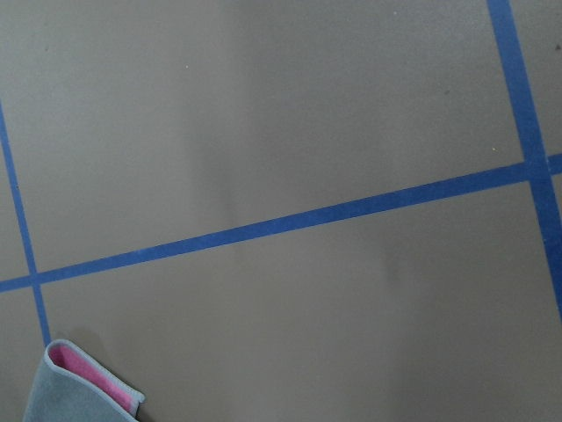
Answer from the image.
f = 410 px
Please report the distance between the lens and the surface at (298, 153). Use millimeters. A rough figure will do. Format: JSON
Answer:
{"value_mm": 261}
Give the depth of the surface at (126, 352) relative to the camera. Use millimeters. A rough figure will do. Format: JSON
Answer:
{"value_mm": 326}
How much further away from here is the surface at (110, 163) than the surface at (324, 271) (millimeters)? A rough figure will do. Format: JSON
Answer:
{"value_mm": 62}
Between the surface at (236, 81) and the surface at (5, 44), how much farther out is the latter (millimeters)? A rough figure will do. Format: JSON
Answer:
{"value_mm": 85}
